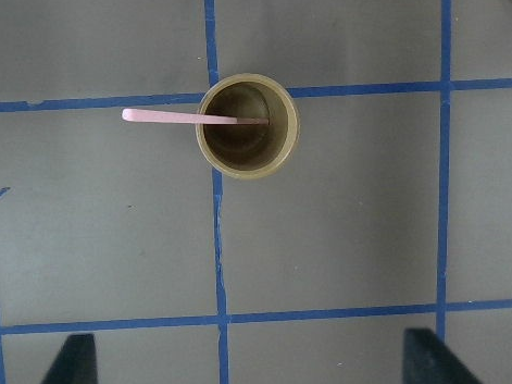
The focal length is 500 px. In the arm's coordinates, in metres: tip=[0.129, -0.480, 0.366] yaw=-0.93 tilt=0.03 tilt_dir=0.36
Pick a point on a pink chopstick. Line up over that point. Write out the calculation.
Pink chopstick: at (186, 116)
Going straight down, the gripper lands at: (219, 191)
Offset right in the image ~ -0.027 m
Offset up in the image ~ 0.076 m
Image right, in the arm's axes = (cos(yaw), sin(yaw)) = (cos(-0.93), sin(-0.93)) = (0.598, -0.802)
Image up, in the arm's axes = (-sin(yaw), cos(yaw)) = (0.802, 0.598)
Move = offset right * image right + offset up * image up = -0.027 * (0.598, -0.802) + 0.076 * (0.802, 0.598) = (0.045, 0.067) m
New position = tip + move = (0.129, -0.480) + (0.045, 0.067) = (0.174, -0.413) m
Length of the move = sqrt(0.045**2 + 0.067**2) = 0.081 m
Lined up before the move (within 0.02 m)? 0.081 >= 0.02, so no
